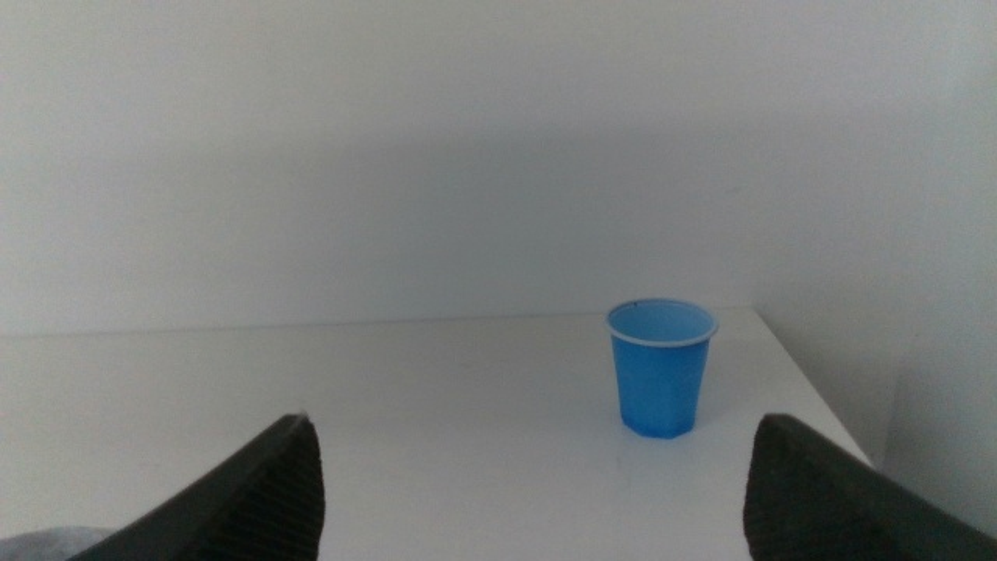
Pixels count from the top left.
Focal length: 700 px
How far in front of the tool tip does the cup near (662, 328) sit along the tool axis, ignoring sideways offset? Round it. about 34 cm
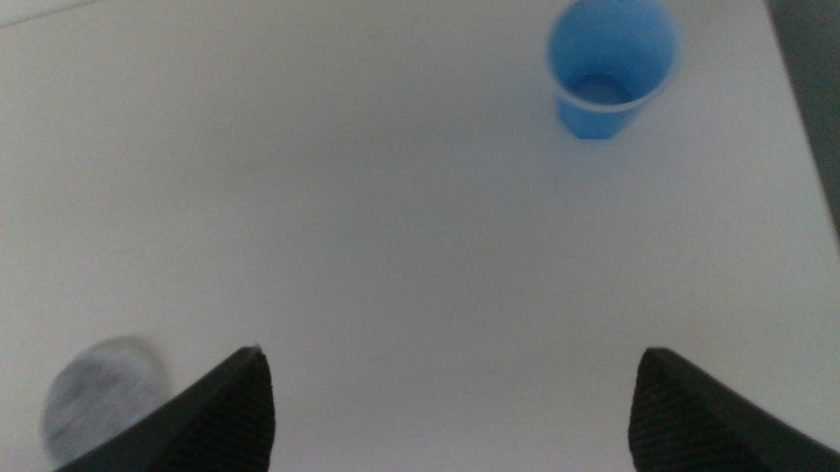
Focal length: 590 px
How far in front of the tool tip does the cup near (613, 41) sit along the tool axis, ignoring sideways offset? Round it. about 27 cm
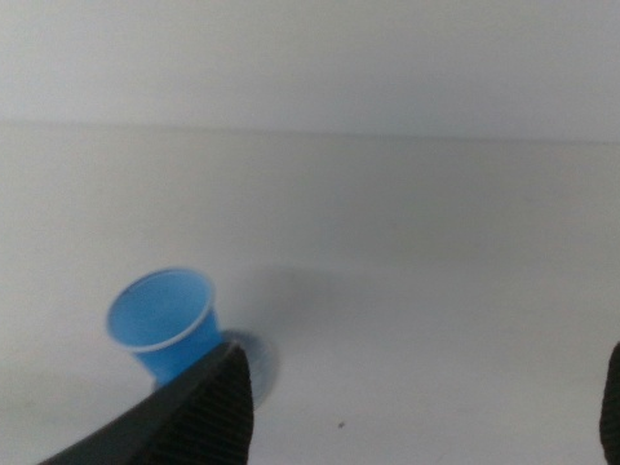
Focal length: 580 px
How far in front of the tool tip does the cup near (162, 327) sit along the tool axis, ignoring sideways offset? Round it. about 25 cm
